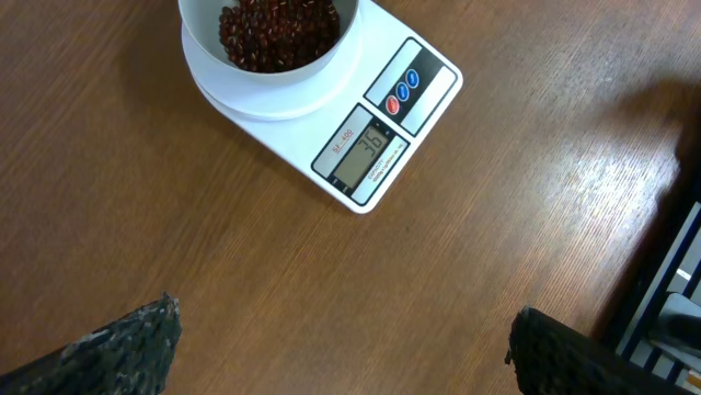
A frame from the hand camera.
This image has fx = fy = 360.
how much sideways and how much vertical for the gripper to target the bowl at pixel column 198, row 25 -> Move 10.6 centimeters to the left and 7.2 centimeters up.
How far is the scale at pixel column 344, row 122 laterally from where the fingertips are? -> Something like 0.5 centimeters to the left.
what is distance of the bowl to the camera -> Estimated at 24.7 centimeters.
